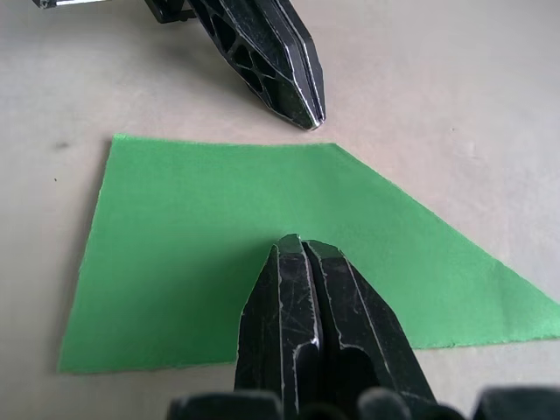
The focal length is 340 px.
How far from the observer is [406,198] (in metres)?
0.120

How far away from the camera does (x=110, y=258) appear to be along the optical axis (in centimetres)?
9.6

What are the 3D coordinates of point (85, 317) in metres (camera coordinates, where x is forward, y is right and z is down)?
(0.087, -0.050, 0.028)

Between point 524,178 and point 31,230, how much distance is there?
174 mm

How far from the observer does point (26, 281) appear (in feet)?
0.297

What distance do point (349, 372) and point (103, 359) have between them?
0.061 m

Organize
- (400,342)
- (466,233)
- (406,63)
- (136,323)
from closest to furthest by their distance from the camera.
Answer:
1. (400,342)
2. (136,323)
3. (466,233)
4. (406,63)

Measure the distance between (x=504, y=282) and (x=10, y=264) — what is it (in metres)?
0.146

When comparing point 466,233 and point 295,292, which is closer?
point 295,292

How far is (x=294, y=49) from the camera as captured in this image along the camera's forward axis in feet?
0.378

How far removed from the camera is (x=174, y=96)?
0.134 meters

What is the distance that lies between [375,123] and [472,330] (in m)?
0.083

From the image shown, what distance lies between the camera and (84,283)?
0.300ft

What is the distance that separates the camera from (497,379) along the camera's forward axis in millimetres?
91

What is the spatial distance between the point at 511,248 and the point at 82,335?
13.2 centimetres

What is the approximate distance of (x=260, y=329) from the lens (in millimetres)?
62

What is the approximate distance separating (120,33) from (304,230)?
121 millimetres

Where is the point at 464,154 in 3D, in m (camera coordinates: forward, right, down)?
(0.136, 0.074, -0.021)

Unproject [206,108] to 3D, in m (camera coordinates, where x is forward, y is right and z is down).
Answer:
(0.133, -0.028, -0.038)

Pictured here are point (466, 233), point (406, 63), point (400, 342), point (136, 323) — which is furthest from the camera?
point (406, 63)

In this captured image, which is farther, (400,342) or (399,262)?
(399,262)

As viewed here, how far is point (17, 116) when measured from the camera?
12.1cm
